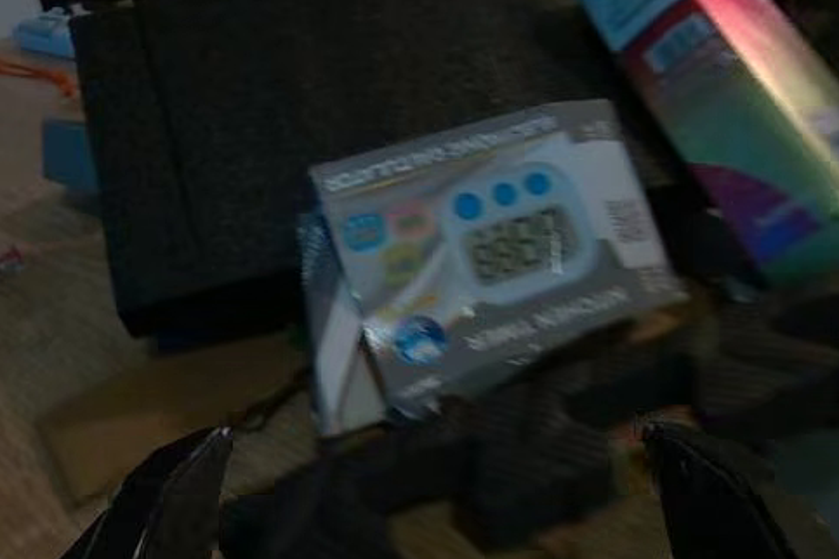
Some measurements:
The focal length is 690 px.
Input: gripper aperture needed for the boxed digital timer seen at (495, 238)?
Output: 7.3 cm
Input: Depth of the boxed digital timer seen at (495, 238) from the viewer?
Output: 15.6 cm
